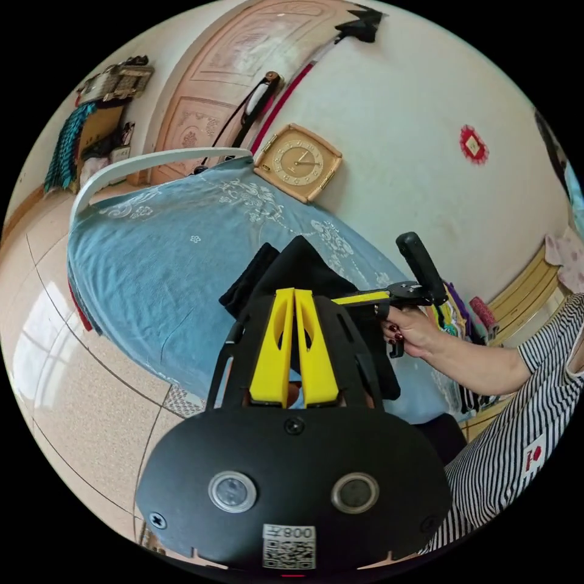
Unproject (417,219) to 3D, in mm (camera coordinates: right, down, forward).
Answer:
(1121, -722, 1224)

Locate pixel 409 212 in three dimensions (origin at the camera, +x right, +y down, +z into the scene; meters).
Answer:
(1.030, -0.770, 1.205)

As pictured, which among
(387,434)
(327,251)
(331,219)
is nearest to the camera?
(387,434)

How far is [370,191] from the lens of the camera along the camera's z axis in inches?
47.69

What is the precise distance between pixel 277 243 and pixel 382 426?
0.716 meters

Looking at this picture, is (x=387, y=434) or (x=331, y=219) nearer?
(x=387, y=434)

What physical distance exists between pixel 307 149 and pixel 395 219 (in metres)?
0.975

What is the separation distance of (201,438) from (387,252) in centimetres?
190.9

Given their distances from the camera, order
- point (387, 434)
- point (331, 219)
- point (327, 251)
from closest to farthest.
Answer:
point (387, 434) < point (327, 251) < point (331, 219)

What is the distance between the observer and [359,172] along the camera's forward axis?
112.4cm

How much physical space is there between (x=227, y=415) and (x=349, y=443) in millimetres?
43

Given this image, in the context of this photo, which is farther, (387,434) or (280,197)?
(280,197)

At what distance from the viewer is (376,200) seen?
1.247 m

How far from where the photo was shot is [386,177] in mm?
1073

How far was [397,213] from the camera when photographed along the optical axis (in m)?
1.262

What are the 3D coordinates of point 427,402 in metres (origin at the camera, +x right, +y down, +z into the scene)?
(0.701, 0.548, 0.625)

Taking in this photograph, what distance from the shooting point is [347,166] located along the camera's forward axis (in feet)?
3.659

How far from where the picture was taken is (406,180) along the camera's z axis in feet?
3.360

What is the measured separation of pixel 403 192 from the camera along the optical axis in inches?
43.57

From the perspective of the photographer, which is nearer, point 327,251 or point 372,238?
point 327,251

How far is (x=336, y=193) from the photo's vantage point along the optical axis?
130.8 cm

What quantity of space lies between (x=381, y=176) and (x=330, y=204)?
0.526 metres

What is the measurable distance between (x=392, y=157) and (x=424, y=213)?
571 millimetres
